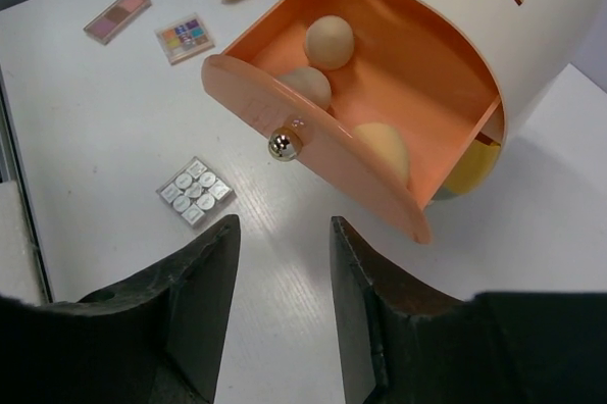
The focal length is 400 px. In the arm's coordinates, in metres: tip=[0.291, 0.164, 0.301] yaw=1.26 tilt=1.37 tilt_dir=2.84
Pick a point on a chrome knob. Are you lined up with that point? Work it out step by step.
Chrome knob: at (284, 146)
Spot straight below the gripper: (309, 330)
Error right in the image ≈ -0.009 m
Error up in the image ≈ 0.085 m
Image right, in the arm's axes = (cos(yaw), sin(yaw)) = (cos(1.26), sin(1.26)) = (0.306, 0.952)
Image up, in the arm's axes = (-sin(yaw), cos(yaw)) = (-0.952, 0.306)
Move = error right × image right + error up × image up = -0.009 × (0.306, 0.952) + 0.085 × (-0.952, 0.306) = (-0.084, 0.017) m
New position = tip + move = (0.291, 0.164) + (-0.084, 0.017) = (0.207, 0.181) m
Length of the move = √((-0.084)² + 0.017²) = 0.086 m
Lined up (within 0.02 m)? 0.086 ≥ 0.02, so no
